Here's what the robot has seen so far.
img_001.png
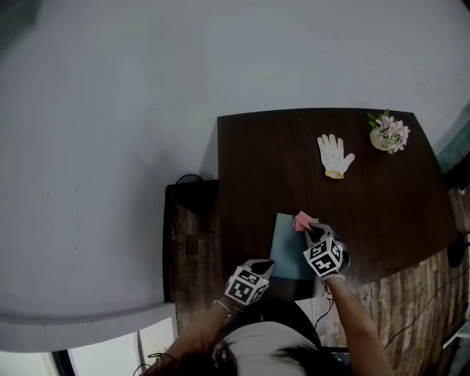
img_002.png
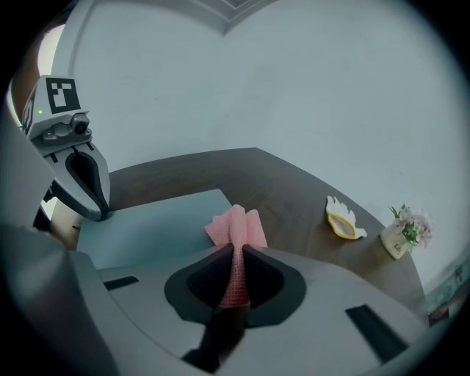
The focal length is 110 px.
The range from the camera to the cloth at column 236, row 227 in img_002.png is 12 cm.
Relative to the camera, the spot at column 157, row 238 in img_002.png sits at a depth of 11 cm.
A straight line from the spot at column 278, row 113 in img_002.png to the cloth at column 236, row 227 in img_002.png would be 63 cm long.
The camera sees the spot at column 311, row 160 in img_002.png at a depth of 48 cm.
